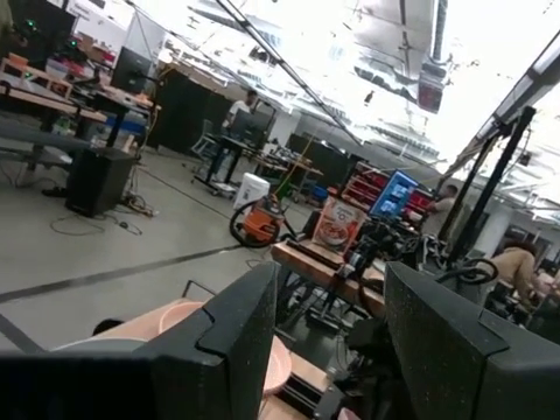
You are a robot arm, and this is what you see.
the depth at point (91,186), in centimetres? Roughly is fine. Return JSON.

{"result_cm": 349}

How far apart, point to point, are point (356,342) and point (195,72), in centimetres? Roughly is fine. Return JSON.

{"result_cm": 577}

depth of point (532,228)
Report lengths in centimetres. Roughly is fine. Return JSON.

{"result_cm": 450}

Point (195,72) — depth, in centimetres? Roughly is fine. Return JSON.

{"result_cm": 564}

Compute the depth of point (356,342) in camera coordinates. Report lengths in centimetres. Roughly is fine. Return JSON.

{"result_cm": 46}

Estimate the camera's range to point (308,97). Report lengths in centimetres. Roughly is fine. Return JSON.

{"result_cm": 539}

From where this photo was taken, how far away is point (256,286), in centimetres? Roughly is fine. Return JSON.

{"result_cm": 8}

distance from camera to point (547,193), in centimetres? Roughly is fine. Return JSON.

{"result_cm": 454}

